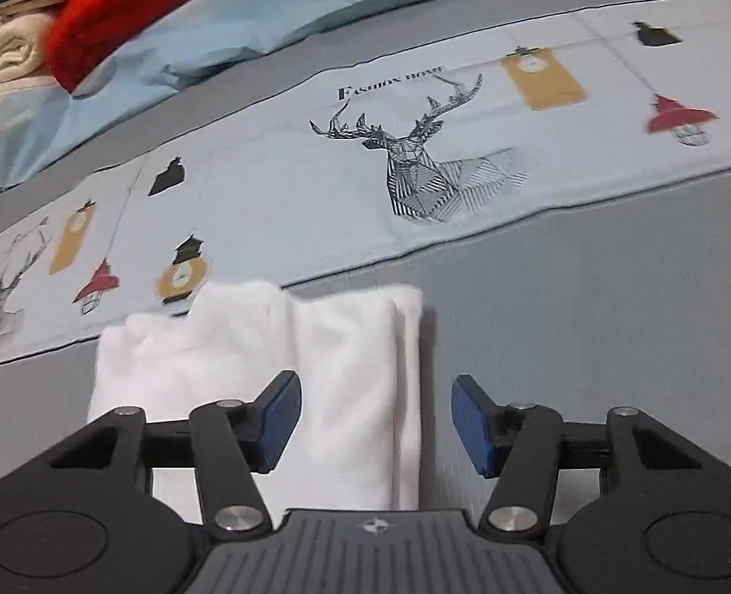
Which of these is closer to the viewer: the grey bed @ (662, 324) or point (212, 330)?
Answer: grey bed @ (662, 324)
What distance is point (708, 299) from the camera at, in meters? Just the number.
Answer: 0.238
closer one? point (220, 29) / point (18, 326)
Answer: point (18, 326)
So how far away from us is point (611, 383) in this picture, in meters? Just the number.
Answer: 0.238
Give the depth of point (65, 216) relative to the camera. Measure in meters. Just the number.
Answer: 0.597
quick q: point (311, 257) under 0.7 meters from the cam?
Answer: yep
